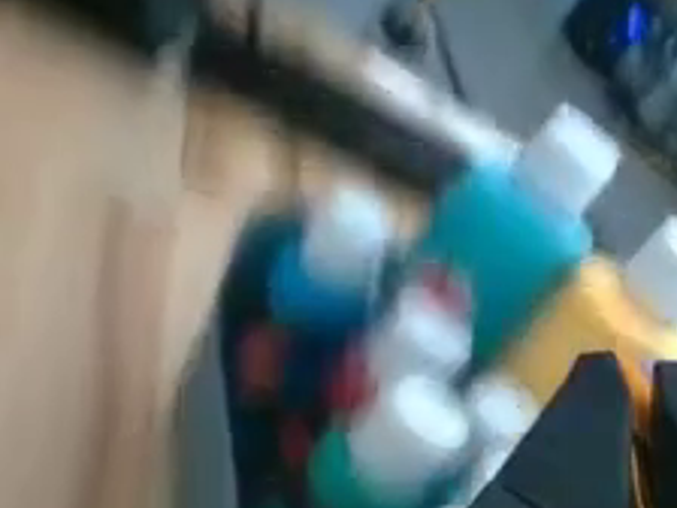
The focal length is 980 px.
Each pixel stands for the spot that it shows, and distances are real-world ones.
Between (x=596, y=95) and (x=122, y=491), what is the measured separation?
15.708 ft

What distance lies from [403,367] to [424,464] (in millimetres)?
39

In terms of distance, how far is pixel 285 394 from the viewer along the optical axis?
1.087ft

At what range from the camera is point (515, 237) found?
0.303 metres

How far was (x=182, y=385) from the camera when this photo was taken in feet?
1.152

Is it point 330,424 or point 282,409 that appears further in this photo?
point 282,409

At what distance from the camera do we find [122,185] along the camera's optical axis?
1.493ft

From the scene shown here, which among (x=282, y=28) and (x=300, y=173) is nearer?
(x=300, y=173)

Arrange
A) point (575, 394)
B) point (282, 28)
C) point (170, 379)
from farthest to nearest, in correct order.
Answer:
point (282, 28) > point (170, 379) > point (575, 394)

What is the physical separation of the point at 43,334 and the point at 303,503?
0.132m

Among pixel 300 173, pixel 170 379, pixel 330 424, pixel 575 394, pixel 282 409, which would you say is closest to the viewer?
pixel 575 394

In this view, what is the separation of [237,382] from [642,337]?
0.134 metres

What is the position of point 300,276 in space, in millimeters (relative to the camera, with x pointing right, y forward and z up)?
(-10, 327, -8)

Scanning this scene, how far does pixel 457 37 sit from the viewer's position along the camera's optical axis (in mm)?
4145

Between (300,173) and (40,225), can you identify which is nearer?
(40,225)

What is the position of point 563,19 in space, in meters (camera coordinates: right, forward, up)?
(1.271, 5.446, 1.323)

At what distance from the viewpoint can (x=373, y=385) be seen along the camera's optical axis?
0.295 metres

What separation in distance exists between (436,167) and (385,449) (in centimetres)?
39.1

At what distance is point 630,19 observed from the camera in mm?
4995

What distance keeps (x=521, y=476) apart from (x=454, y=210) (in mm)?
242

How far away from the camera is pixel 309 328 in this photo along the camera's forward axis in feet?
1.069

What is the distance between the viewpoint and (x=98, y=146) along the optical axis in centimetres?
46.9

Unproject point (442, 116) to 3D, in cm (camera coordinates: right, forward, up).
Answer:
(8.1, 75.1, 10.4)
